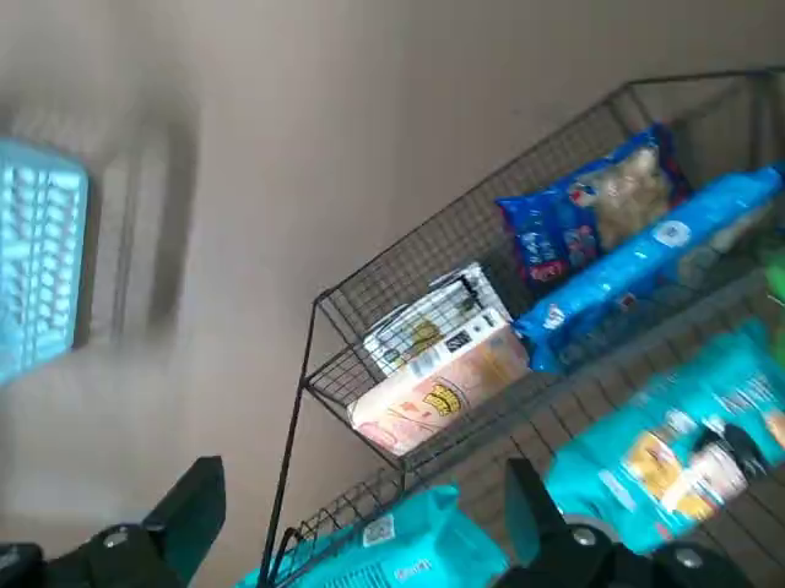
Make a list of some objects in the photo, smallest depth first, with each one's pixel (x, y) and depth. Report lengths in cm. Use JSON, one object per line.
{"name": "teal snack bag", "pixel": [698, 434], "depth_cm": 19.6}
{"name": "long blue snack package", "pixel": [425, 540], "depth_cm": 21.3}
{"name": "long blue snack package", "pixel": [578, 308], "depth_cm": 36.5}
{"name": "pink snack box", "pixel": [474, 363], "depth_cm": 39.1}
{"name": "light blue plastic basket", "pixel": [43, 202], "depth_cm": 51.5}
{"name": "black wire basket rack", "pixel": [720, 123], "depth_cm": 51.6}

